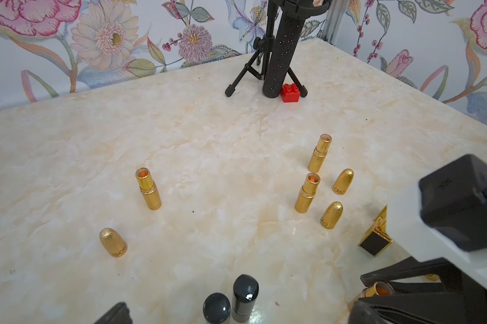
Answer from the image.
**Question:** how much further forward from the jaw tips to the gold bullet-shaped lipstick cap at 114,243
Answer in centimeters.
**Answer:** 13.0 centimeters

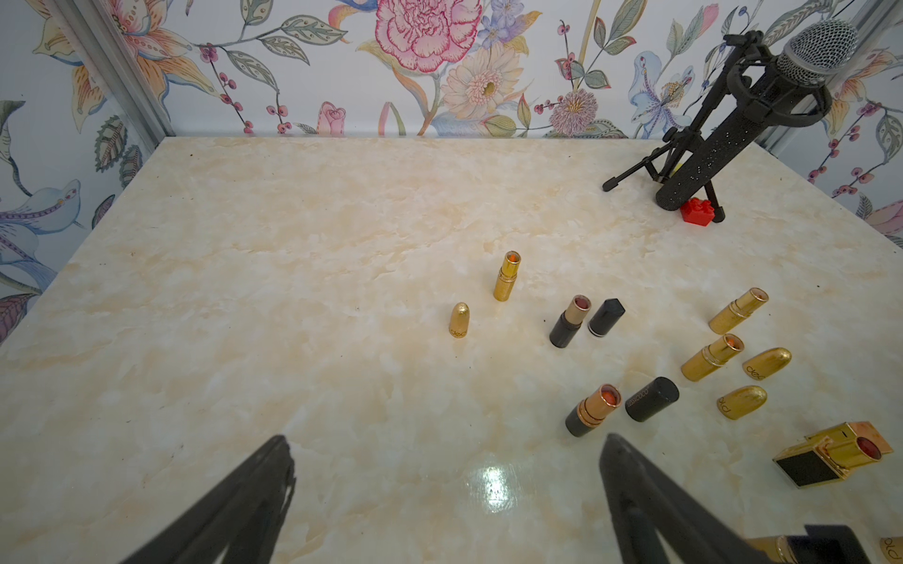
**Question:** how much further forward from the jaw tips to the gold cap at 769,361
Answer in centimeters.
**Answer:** 17.5 centimeters

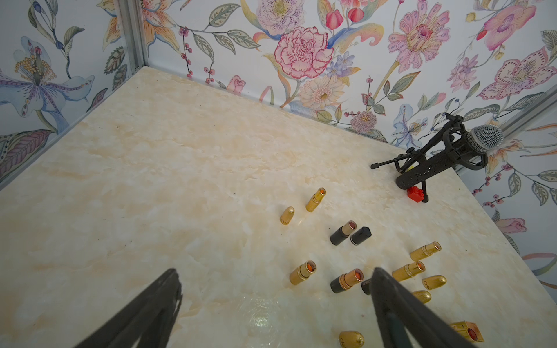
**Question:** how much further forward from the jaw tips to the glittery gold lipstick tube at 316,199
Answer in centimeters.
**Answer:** 25.3 centimeters

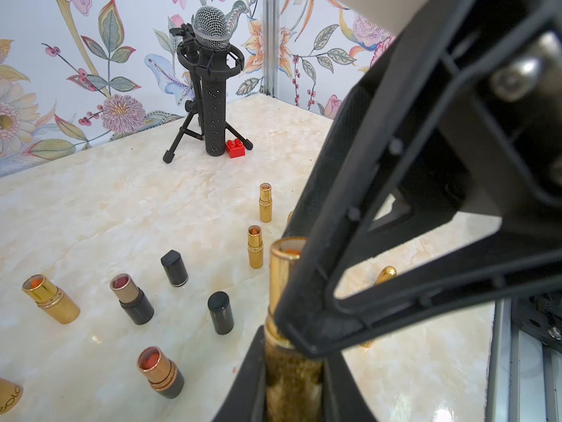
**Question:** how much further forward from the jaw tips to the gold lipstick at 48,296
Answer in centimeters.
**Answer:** 10.0 centimeters

